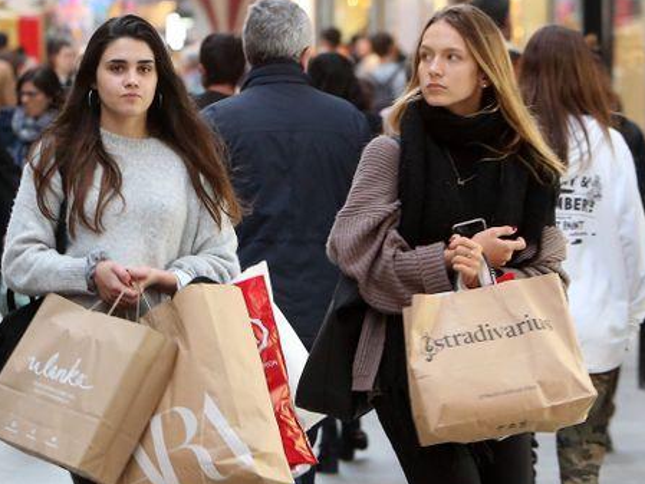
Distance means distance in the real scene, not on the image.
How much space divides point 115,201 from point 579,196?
6.59 ft

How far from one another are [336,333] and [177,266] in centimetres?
44

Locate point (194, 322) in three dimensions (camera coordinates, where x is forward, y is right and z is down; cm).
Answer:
(560, -29, 18)

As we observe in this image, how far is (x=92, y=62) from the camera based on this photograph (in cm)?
611

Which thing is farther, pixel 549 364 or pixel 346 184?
pixel 346 184

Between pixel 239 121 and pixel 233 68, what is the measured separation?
1456mm

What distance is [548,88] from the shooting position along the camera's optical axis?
7422 millimetres

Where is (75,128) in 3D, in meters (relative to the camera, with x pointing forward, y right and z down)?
(6.10, -0.61, -0.28)

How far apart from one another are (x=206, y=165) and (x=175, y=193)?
4.8 inches

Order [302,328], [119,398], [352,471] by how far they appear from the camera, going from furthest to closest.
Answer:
[352,471], [302,328], [119,398]

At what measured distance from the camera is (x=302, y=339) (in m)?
7.50

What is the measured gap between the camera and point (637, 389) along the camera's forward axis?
13446mm

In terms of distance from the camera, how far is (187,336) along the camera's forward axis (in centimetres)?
560

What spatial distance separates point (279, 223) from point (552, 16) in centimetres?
1587

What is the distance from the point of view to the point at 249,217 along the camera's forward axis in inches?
299

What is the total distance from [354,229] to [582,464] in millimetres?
2147

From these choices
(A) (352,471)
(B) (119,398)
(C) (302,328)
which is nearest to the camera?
(B) (119,398)

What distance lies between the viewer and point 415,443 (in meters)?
5.77

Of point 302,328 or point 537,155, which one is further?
point 302,328

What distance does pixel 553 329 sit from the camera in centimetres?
566

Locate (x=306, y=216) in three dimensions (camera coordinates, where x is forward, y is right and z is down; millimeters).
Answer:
(7532, -48, -78)

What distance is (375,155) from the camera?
231 inches

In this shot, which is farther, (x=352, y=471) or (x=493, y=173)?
(x=352, y=471)
